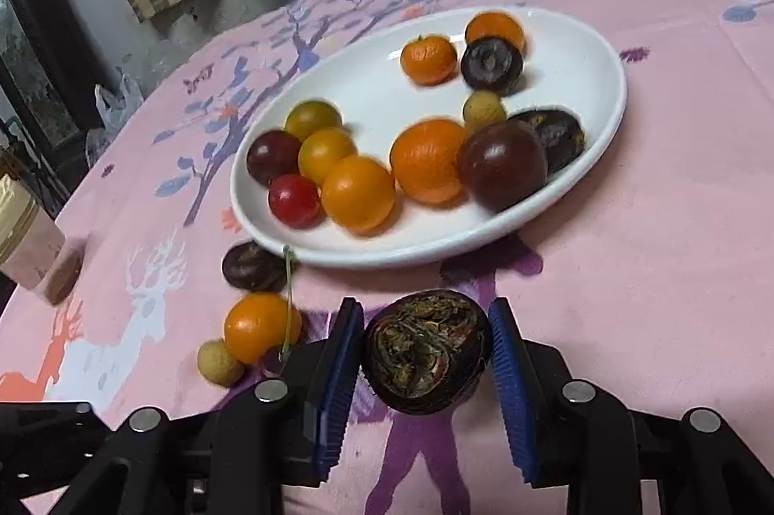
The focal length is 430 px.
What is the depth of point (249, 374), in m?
0.194
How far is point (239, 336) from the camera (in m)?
0.180
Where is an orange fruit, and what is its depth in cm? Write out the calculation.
Pixel: (359, 190)
Edge pixels: (327, 175), (391, 211)
Span in pixels = √((391 − 327)² + (211 − 175)²) = 73 px
True span ≈ 3.7 cm
Distance from the camera = focal length × true span ÷ span in pixels = 430 × 3.7 ÷ 73 = 21.8 cm
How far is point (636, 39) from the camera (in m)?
0.282
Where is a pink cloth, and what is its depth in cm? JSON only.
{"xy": [740, 260], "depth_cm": 14.7}
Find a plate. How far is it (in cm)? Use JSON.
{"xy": [573, 71], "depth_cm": 26.6}
